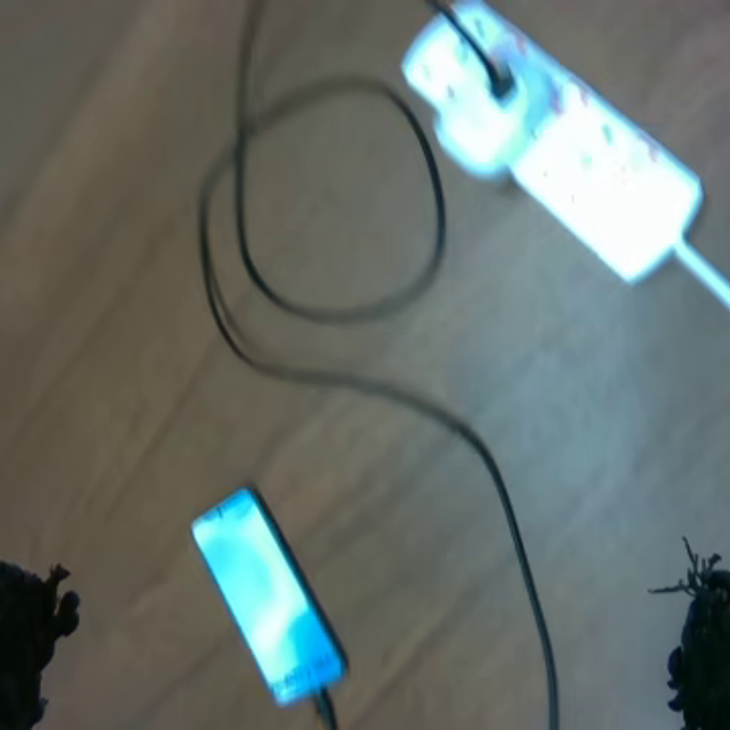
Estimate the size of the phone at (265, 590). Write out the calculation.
Actual size ≈ 16.3 cm
Opposite edges: (221, 503), (317, 691)
Size in pixels = √((317 − 221)² + (691 − 503)²) = 211 px
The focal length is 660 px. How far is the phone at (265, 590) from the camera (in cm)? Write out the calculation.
Depth = focal length × actual size ÷ size in pixels = 660 × 16.3 ÷ 211 = 51.0 cm
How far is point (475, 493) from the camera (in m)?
0.45
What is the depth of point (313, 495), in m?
0.51
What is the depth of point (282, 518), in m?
0.52
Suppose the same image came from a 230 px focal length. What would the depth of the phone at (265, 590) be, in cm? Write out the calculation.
Depth = focal length × actual size ÷ size in pixels = 230 × 16.3 ÷ 211 = 17.8 cm
